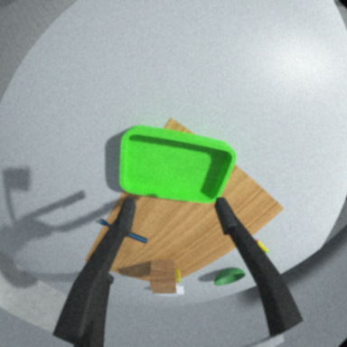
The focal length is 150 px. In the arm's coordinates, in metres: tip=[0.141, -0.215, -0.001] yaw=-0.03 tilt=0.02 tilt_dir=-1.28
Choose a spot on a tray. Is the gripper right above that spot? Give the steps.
Tray: at (174, 164)
Spot straight below the gripper: (172, 167)
Error right in the picture ≈ 0.003 m
Error up in the picture ≈ 0.004 m
Picture right, in the arm's axes = (cos(yaw), sin(yaw)) = (cos(-0.03), sin(-0.03)) = (1.000, -0.030)
Picture up, in the arm's axes = (-sin(yaw), cos(yaw)) = (0.030, 1.000)
Move = error right × picture right + error up × picture up = 0.003 × (1.000, -0.030) + 0.004 × (0.030, 1.000) = (0.003, 0.004) m
New position = tip + move = (0.141, -0.215) + (0.003, 0.004) = (0.144, -0.211) m
Length of the move = √(0.003² + 0.004²) = 0.005 m
Lined up (within 0.02 m)? 0.005 < 0.02, so yes
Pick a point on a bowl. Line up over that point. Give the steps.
Bowl: at (230, 278)
Spot straight below the gripper: (172, 167)
Error right in the picture ≈ 0.194 m
Error up in the picture ≈ -0.391 m
Picture right, in the arm's axes = (cos(yaw), sin(yaw)) = (cos(-0.03), sin(-0.03)) = (1.000, -0.030)
Picture up, in the arm's axes = (-sin(yaw), cos(yaw)) = (0.030, 1.000)
Move = error right × picture right + error up × picture up = 0.194 × (1.000, -0.030) + (-0.391) × (0.030, 1.000) = (0.182, -0.397) m
New position = tip + move = (0.141, -0.215) + (0.182, -0.397) = (0.323, -0.612) m
Length of the move = √(0.182² + (-0.397)²) = 0.437 m
Lined up already (within 0.02 m)? 0.437 ≥ 0.02, so no
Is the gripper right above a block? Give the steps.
Block: at (163, 276)
Spot straight below the gripper: (172, 167)
Error right in the picture ≈ -0.015 m
Error up in the picture ≈ -0.239 m
Picture right, in the arm's axes = (cos(yaw), sin(yaw)) = (cos(-0.03), sin(-0.03)) = (1.000, -0.030)
Picture up, in the arm's axes = (-sin(yaw), cos(yaw)) = (0.030, 1.000)
Move = error right × picture right + error up × picture up = -0.015 × (1.000, -0.030) + (-0.239) × (0.030, 1.000) = (-0.022, -0.239) m
New position = tip + move = (0.141, -0.215) + (-0.022, -0.239) = (0.119, -0.454) m
Length of the move = √((-0.022)² + (-0.239)²) = 0.240 m
Lined up (within 0.02 m)? 0.240 ≥ 0.02, so no
